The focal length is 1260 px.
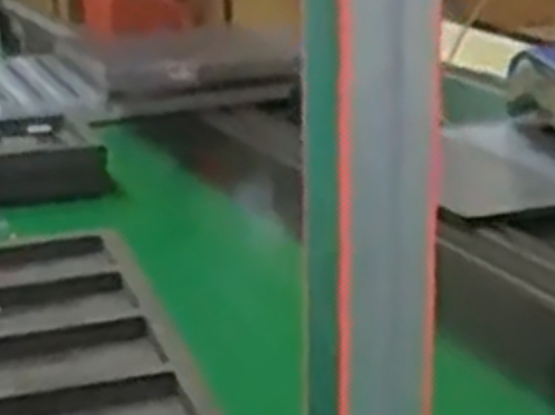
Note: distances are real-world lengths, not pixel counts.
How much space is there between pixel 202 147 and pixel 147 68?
0.16m

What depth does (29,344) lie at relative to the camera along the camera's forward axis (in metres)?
1.00

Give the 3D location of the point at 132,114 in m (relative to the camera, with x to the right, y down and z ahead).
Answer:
(-0.225, -0.144, 1.955)

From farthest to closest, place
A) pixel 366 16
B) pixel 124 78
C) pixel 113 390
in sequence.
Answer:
pixel 124 78 > pixel 113 390 > pixel 366 16

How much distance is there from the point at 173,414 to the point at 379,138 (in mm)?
392

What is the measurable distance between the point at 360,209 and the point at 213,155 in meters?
1.55

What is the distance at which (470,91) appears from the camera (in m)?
2.14

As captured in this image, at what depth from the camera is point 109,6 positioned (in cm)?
260.3

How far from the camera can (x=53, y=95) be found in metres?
1.92

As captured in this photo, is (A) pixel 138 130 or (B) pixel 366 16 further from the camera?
(A) pixel 138 130

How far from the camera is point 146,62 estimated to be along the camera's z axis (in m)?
2.01

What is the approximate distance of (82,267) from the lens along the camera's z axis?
1.14 m

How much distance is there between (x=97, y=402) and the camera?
876mm

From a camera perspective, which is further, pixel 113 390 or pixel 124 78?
pixel 124 78

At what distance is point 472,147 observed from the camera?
1727 millimetres

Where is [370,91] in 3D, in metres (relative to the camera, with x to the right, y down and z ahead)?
(0.038, -0.047, 0.520)

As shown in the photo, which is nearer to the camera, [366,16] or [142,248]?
[366,16]

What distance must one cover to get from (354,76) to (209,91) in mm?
1479

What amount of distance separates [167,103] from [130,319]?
1.00 meters

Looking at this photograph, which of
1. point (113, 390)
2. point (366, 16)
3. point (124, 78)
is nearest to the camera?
point (366, 16)

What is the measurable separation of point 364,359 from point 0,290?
0.62 metres

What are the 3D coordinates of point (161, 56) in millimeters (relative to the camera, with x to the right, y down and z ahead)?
(-188, -243, 2047)

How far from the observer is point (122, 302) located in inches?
42.04
